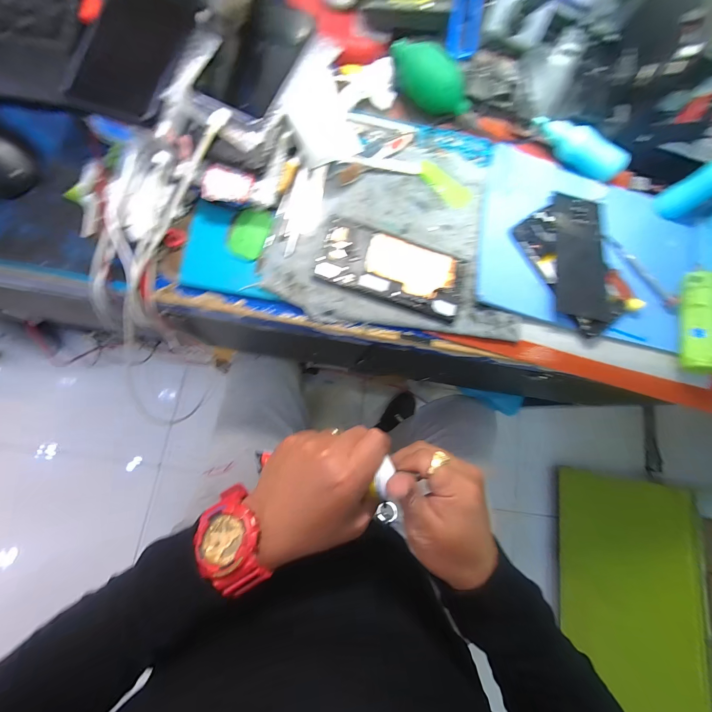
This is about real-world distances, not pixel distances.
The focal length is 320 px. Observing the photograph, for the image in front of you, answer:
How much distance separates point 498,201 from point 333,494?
1.232 feet

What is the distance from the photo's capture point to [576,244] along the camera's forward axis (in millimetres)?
373

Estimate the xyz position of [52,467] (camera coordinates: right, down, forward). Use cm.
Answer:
(-125.5, 46.0, 130.9)

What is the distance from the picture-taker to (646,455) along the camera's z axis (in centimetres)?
125.7

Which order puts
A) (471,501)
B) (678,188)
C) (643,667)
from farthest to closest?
(643,667) → (678,188) → (471,501)

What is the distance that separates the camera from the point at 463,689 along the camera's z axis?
9.83 inches

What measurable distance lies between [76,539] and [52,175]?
5.866ft

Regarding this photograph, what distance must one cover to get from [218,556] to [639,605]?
4.811 feet

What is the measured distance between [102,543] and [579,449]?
225.3cm

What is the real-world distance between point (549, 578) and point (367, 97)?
147.2cm

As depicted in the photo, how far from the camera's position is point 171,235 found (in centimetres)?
32.4

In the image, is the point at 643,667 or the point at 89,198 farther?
the point at 643,667

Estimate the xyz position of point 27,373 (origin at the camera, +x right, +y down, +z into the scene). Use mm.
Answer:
(-1167, 63, 1121)

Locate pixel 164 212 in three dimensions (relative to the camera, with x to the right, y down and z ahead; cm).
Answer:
(-20.0, -15.0, 33.0)

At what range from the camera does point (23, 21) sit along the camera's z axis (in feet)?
1.030

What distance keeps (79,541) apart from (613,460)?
2.388 meters

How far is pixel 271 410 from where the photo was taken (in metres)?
0.532

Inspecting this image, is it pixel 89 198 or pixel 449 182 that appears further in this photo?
pixel 449 182

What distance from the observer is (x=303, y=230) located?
0.346 meters

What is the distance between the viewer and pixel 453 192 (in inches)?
15.07

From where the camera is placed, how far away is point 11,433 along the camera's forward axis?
114.9 cm

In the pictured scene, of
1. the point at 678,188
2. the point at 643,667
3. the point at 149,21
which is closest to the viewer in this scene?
the point at 149,21

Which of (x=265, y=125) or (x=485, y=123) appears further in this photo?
(x=485, y=123)
